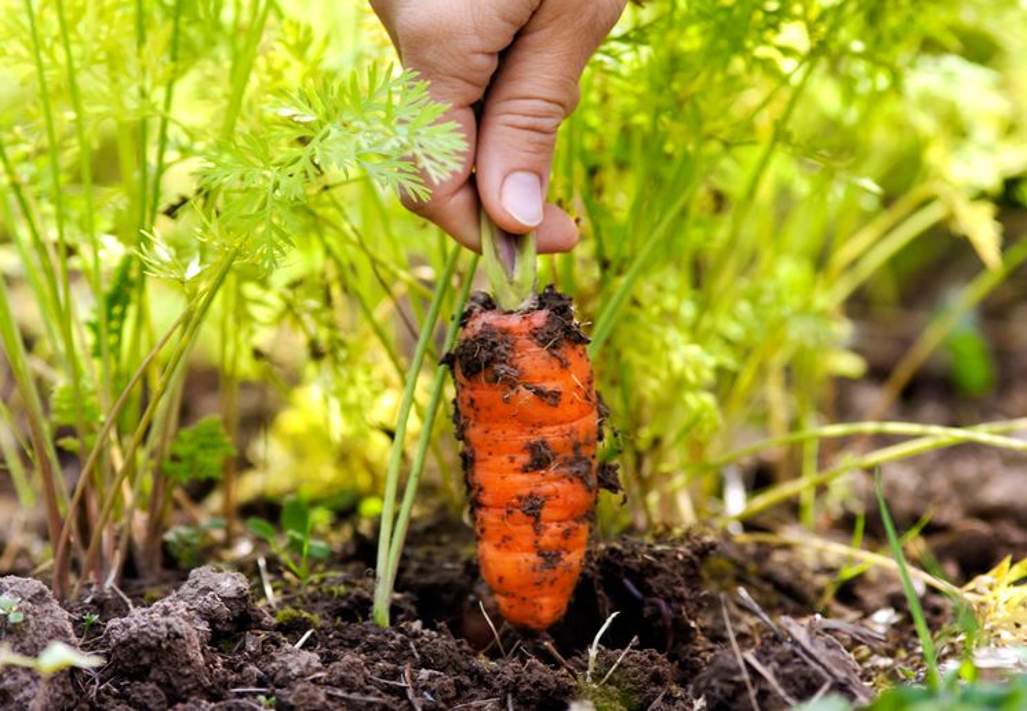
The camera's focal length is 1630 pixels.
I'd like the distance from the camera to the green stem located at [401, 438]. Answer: 47.0cm
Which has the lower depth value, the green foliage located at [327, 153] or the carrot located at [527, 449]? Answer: the green foliage
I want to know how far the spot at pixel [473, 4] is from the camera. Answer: 43.1cm
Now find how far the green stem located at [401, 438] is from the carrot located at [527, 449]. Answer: 3.7cm
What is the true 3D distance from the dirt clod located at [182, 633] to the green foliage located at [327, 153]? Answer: 13.0cm
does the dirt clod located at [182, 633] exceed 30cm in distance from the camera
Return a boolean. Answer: true
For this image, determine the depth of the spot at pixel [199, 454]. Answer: 53.7cm
